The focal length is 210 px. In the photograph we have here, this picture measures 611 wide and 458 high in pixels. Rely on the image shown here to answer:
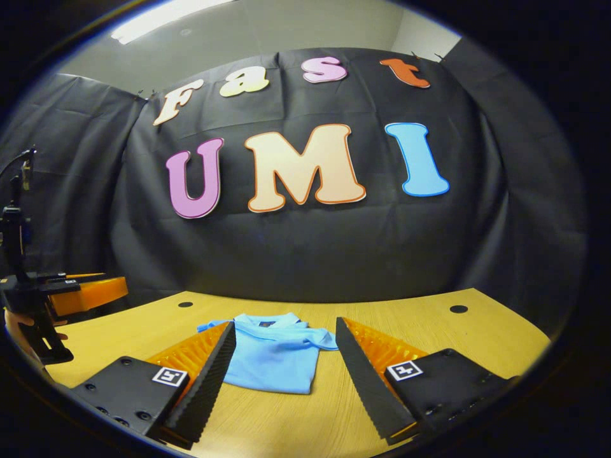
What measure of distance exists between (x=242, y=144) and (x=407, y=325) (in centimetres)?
77.8

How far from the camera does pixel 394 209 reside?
21.90 inches

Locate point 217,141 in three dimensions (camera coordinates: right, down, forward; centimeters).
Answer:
(-30.4, -36.1, 62.1)

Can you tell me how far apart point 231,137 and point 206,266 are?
534mm

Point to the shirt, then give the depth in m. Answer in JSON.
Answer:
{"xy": [274, 359], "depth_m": 0.289}

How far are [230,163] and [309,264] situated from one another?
1.496ft

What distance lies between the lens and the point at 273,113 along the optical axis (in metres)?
0.626

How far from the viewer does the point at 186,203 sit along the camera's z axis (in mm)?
629

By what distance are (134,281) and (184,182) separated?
57.8 centimetres

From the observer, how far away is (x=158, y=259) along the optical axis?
0.648 m

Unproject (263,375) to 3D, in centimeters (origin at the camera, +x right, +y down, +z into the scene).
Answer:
(-6.0, 26.7, 24.0)

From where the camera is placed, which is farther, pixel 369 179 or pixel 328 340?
pixel 369 179

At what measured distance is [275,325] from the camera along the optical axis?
0.439 m

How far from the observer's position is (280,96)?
0.625 m

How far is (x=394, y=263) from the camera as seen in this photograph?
0.558 metres

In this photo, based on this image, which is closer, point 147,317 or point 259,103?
point 147,317

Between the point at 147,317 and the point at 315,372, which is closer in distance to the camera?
the point at 315,372

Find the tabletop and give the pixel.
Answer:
[449, 331]

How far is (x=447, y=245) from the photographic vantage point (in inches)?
20.99
